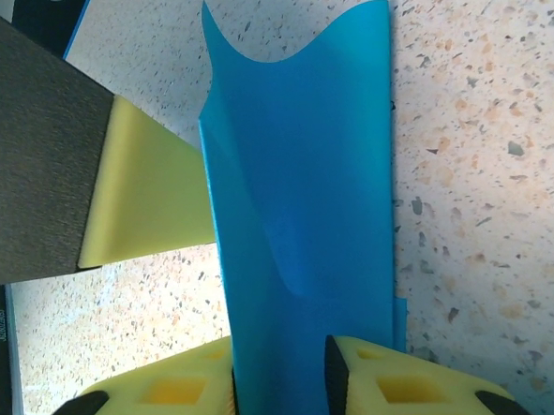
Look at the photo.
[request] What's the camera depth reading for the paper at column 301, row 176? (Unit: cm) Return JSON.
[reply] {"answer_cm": 12.7}
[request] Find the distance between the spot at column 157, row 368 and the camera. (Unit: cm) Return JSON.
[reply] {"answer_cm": 7.0}
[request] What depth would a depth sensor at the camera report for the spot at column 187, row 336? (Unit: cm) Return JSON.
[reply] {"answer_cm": 15.4}
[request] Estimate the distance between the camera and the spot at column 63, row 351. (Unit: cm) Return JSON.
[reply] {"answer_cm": 24.0}
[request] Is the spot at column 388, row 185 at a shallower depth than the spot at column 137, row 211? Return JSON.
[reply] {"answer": false}
